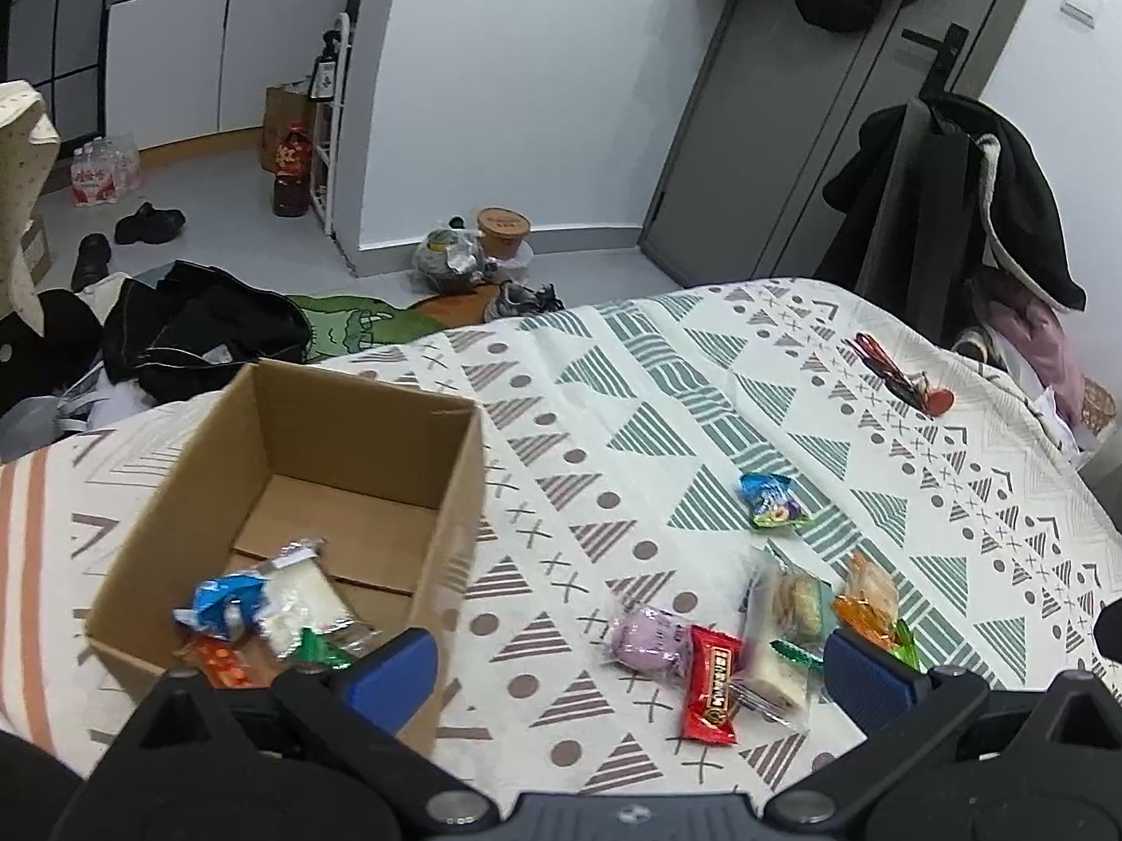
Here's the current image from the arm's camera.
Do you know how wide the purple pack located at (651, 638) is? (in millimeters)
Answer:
49 mm
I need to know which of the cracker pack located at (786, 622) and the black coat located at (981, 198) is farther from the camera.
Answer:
The black coat
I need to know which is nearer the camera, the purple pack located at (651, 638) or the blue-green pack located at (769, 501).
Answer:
The purple pack
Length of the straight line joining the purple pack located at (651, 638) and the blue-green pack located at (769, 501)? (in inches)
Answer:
6.7 in
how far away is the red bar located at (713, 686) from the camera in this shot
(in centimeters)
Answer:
32.3 cm
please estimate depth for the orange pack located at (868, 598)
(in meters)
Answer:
0.360 m
